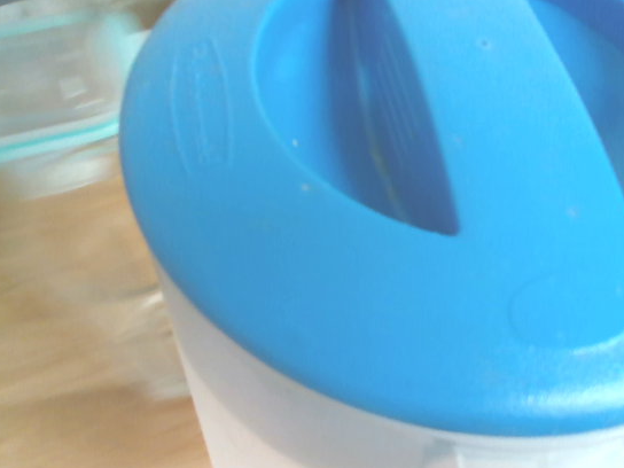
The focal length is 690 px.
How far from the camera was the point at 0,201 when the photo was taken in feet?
1.53

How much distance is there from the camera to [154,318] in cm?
41.9

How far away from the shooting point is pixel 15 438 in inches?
14.96

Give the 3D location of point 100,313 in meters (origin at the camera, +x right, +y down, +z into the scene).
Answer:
(-0.127, 0.048, 0.421)

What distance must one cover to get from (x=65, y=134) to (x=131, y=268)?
11.5 centimetres

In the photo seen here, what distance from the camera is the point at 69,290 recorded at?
0.43 meters

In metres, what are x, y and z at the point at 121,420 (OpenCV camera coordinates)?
(-0.105, 0.102, 0.385)

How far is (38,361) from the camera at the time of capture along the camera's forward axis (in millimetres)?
404

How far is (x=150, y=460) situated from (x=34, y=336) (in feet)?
0.35

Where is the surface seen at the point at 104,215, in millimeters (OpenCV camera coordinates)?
(-135, -12, 459)

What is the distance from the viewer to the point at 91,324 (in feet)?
1.37

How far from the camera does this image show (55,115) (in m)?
0.49

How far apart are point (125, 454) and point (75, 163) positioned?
8.16 inches

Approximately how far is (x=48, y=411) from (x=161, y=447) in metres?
0.07

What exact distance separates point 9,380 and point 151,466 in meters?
0.10

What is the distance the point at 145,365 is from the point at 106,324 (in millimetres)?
37

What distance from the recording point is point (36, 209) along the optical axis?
463mm

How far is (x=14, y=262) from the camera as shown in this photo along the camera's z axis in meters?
0.44
